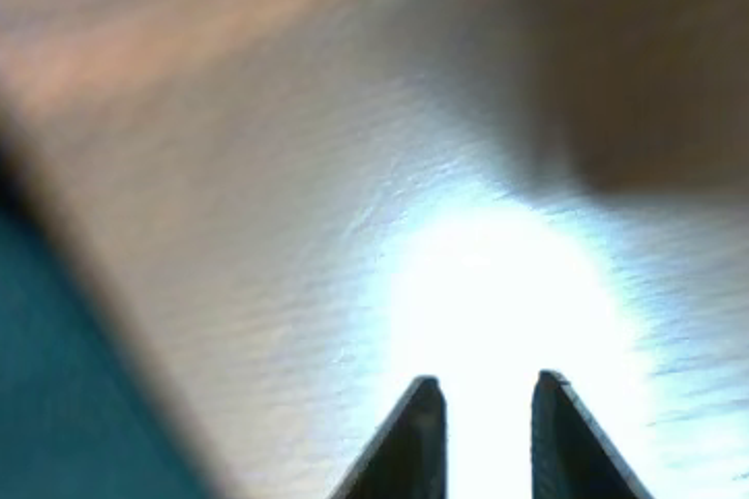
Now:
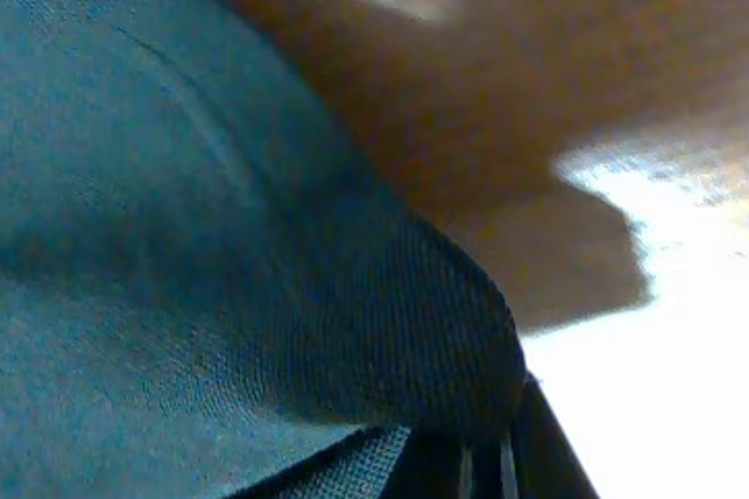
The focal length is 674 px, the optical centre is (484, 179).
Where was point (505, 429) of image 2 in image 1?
on the gripper
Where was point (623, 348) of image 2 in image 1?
[506, 488]
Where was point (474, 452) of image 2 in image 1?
on the gripper
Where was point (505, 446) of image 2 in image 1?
on the gripper
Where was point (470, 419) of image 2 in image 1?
on the gripper
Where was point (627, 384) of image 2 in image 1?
out of view
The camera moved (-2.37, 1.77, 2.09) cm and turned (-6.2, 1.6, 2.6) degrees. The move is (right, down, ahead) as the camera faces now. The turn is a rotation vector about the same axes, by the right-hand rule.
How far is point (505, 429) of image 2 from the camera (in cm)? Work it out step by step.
Same point in image 1: it moves with the camera, so can't triangulate
Estimated depth: about 7.5 cm
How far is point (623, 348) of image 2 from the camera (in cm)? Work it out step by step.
Same point in image 1: (506, 488)
Lens distortion: small
Corrected for the turn = (506, 488) rotated by (6.2, -1.6, -2.6) degrees = (498, 403)
Disparity in x = 498 - 623 = -125 px
Pixels from centre = 498 - 484 = 14 px
Depth = (focal length * move right - pixels from centre * move ahead) / disparity = (674 * (-2.37) - 14 * 2.09) / (-125) = (-1597.38 - 29.26) / (-125) = -1626.64 / (-125) = 13.0 cm
